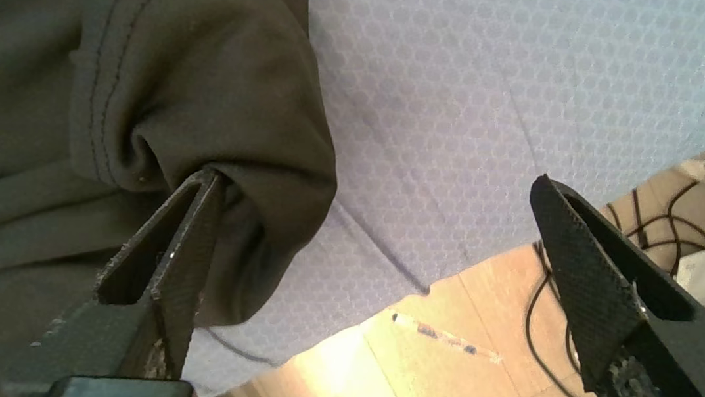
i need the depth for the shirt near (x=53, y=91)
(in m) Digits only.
0.159
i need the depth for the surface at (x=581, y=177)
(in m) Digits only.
0.231
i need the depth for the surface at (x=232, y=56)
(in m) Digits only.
0.140
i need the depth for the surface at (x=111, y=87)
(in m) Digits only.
0.141
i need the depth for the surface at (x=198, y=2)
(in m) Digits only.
0.136
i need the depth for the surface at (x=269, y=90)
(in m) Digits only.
0.143
